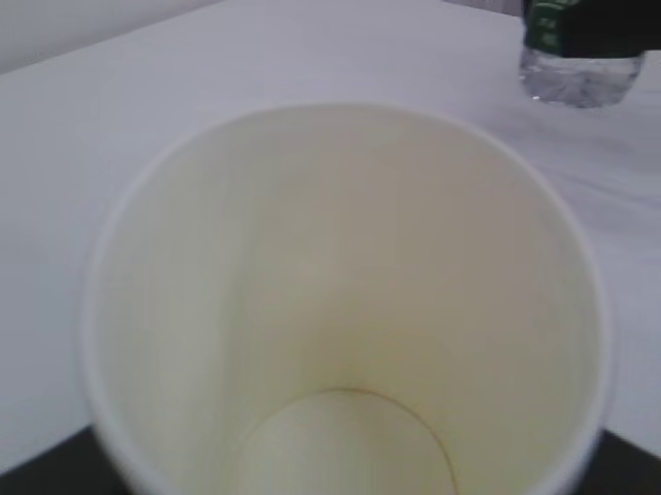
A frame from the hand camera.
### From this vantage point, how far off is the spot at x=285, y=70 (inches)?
roughly 17.3 inches

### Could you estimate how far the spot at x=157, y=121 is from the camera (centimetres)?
roughly 35.8 centimetres

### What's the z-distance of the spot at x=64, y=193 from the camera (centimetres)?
roughly 28.7 centimetres

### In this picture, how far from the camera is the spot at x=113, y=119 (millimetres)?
roughly 356 millimetres

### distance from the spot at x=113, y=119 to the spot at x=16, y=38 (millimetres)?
roughly 157 millimetres

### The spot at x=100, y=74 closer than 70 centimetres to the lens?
yes

